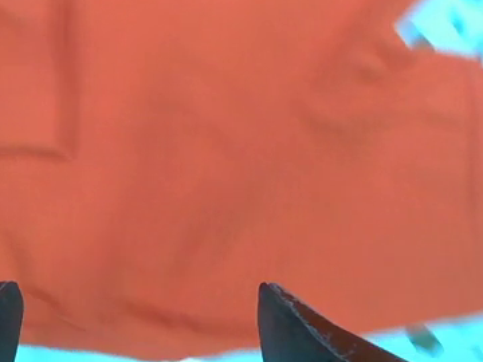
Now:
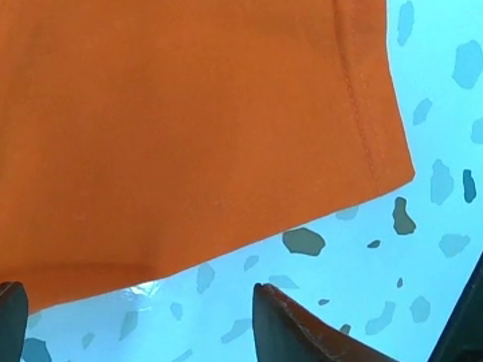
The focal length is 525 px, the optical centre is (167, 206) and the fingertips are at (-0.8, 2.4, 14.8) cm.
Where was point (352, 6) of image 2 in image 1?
[482, 175]
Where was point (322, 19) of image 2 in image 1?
[460, 181]
